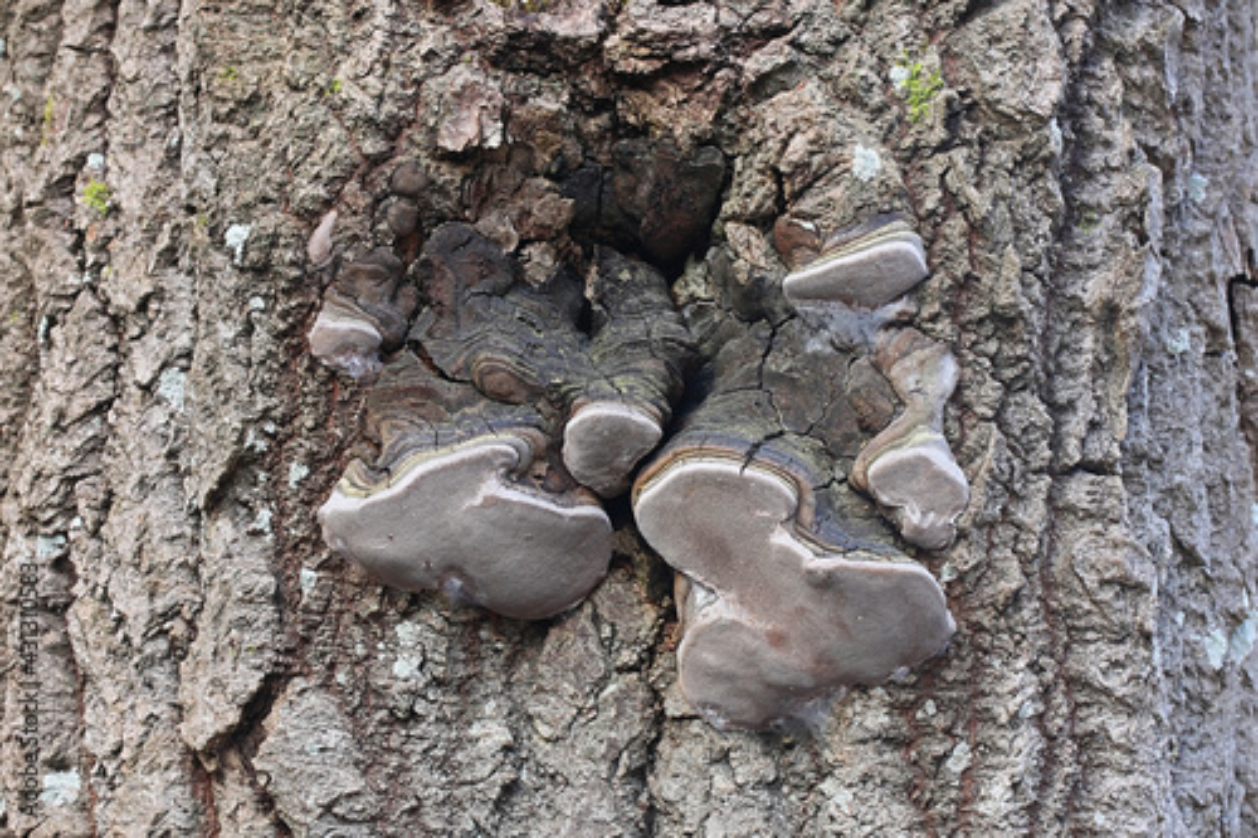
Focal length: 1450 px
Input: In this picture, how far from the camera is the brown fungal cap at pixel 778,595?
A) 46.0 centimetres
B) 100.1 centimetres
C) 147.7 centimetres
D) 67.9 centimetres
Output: A
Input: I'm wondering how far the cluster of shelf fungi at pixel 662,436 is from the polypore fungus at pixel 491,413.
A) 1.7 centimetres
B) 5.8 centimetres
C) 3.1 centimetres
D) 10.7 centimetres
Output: B
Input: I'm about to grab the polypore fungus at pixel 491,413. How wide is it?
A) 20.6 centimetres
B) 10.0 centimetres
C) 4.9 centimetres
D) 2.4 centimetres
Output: B
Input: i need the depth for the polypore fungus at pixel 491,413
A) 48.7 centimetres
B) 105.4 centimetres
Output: A
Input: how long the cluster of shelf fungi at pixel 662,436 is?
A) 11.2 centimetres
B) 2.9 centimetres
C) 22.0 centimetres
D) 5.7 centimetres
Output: C
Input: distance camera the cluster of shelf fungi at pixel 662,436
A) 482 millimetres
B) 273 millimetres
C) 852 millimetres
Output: A
